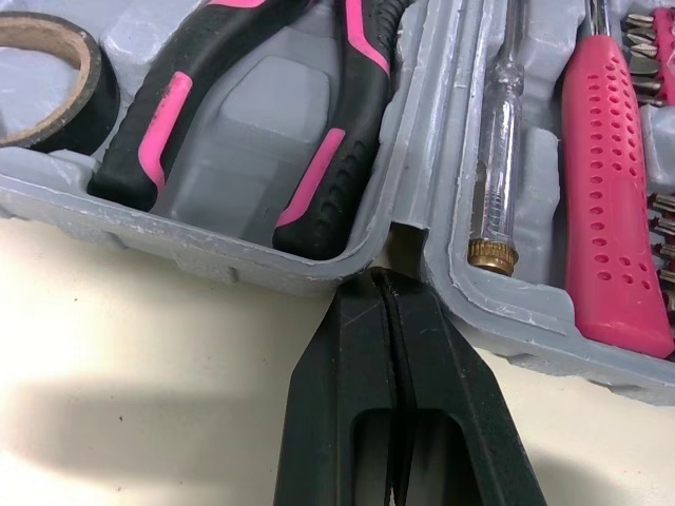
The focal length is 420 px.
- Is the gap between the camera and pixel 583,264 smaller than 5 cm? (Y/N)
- N
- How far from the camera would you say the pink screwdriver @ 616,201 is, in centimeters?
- About 10 cm from the camera.
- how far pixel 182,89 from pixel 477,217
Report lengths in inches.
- That's roughly 3 in.
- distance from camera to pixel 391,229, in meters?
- Roughly 0.09 m from the viewpoint.
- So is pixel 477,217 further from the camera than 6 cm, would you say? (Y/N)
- Y
